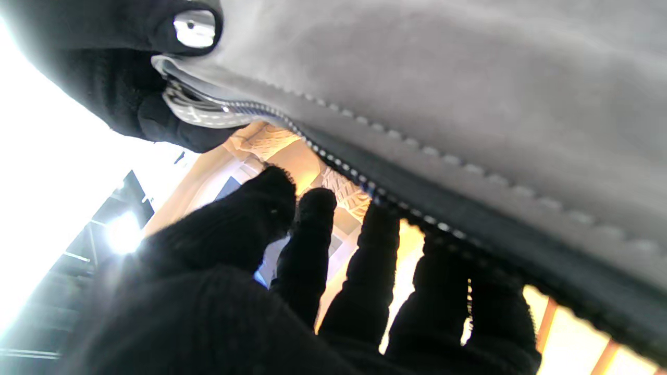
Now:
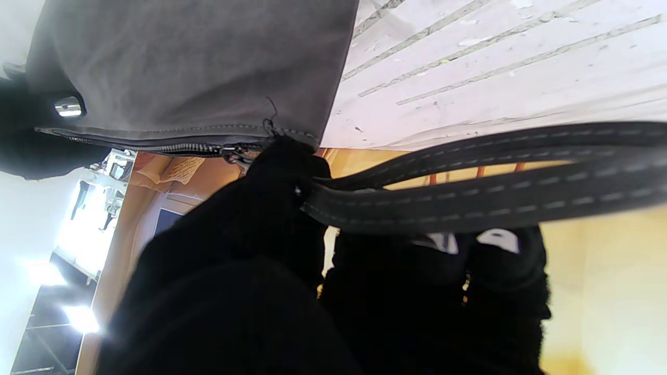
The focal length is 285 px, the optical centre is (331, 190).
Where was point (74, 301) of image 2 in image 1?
[127, 211]
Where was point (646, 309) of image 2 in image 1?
out of view
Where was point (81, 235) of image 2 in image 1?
[154, 160]
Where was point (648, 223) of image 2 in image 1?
out of view
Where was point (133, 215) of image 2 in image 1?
[204, 169]
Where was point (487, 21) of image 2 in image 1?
out of view
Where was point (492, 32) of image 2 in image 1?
out of view
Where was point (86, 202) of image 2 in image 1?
hidden
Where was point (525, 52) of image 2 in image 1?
out of view
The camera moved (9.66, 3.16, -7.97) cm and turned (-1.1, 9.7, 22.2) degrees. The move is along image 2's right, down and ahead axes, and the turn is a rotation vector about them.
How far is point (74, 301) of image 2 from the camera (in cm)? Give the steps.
Same point in image 1: (127, 211)
Lens distortion: small
Without the rotation = (127, 211) rotated by (1.1, -9.7, -22.2) degrees = (73, 305)
Disparity in y = 305 − 301 = 4 px, too small to triangulate
Depth ≈ 379.7 cm
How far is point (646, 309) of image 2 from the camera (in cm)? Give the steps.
Same point in image 1: out of view, so can't triangulate
Depth ≈ 34.5 cm
